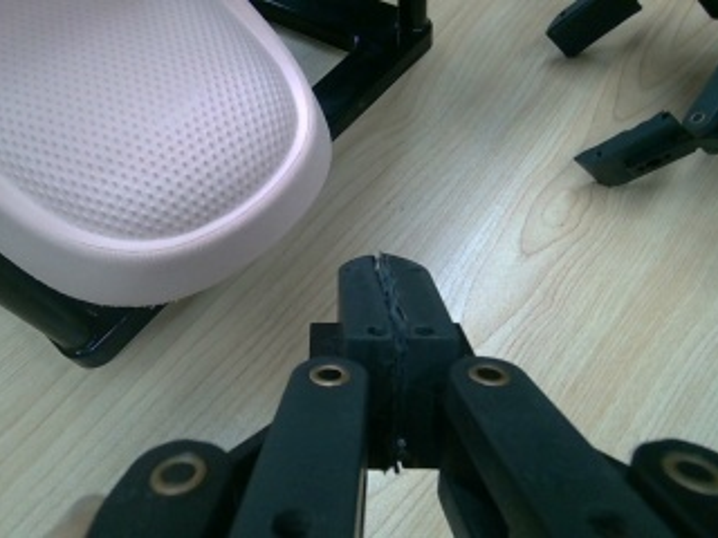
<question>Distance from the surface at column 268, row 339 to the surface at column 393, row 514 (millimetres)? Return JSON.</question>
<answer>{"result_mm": 85}</answer>
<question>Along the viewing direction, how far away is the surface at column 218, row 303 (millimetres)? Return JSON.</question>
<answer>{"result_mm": 220}</answer>
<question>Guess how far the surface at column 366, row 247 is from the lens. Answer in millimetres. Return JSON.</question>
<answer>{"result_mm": 230}</answer>
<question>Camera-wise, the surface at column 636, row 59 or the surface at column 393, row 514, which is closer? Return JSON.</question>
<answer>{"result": "surface at column 393, row 514"}</answer>
